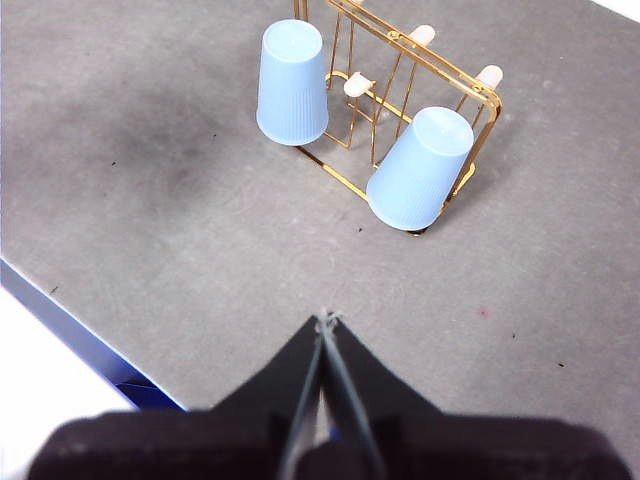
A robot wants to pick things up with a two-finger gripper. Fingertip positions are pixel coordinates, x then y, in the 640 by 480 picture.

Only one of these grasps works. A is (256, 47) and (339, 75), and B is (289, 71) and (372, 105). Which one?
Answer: A

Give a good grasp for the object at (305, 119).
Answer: [[253, 54], [334, 81]]

